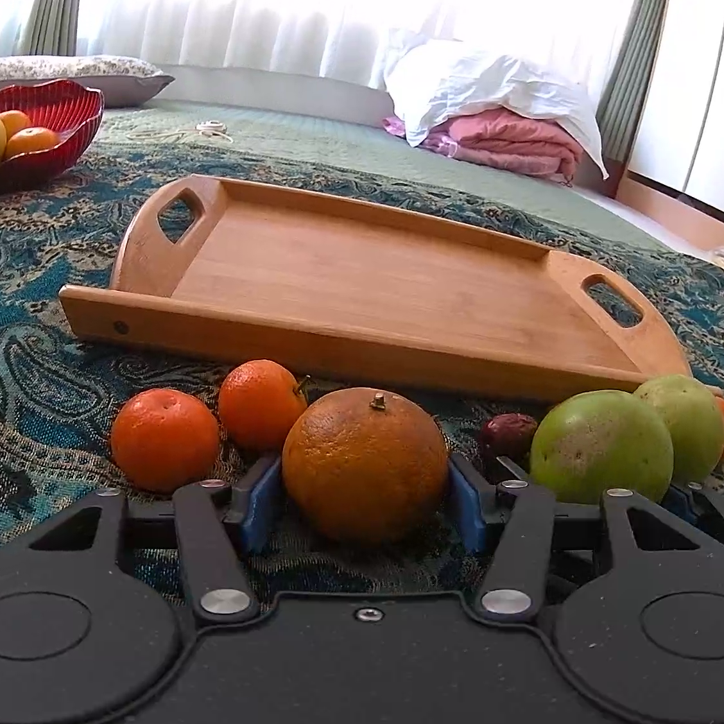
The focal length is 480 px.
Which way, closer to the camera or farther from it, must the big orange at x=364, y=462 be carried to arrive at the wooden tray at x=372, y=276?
farther
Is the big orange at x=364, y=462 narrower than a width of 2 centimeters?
nope
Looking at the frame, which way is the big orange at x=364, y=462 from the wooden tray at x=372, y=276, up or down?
down
